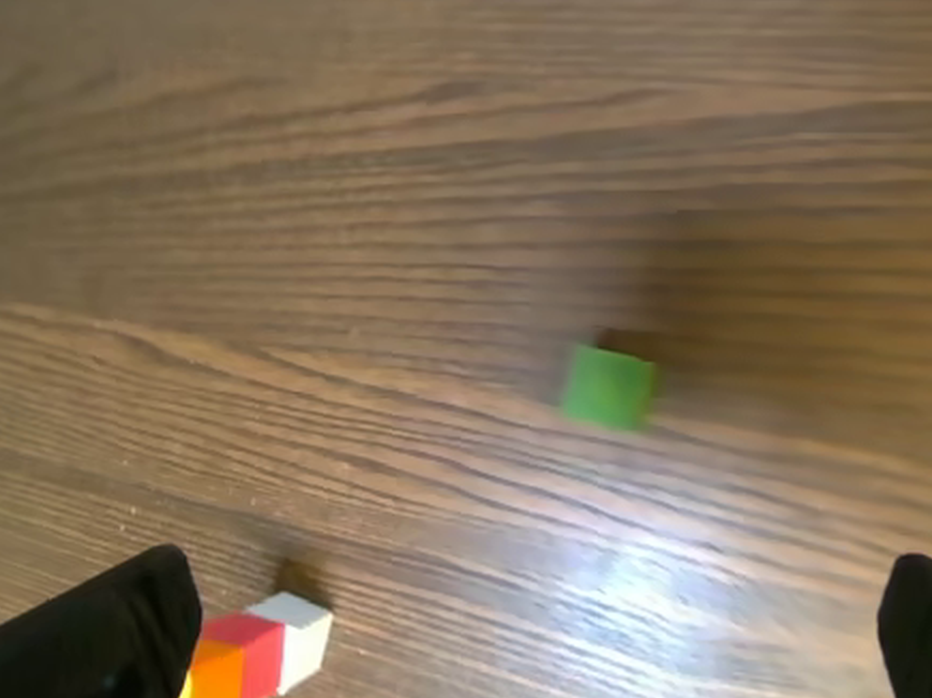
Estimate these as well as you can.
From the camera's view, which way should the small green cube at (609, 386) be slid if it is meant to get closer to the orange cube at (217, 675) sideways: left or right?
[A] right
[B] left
[B] left
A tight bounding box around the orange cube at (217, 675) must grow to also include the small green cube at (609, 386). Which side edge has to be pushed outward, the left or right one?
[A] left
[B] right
[B] right
